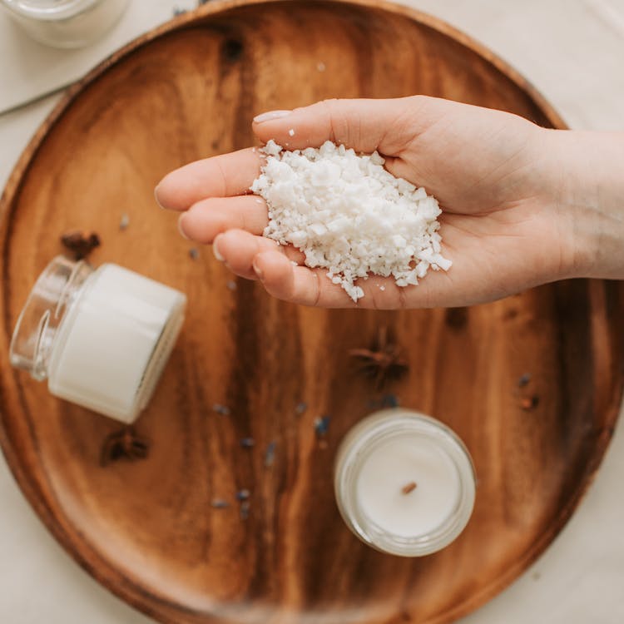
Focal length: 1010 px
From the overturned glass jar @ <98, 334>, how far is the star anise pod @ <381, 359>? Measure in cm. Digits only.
14.3

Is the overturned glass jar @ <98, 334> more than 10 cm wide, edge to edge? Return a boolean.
false

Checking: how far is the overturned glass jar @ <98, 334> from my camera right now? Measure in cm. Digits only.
49.5

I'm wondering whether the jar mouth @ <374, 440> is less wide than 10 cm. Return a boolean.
true

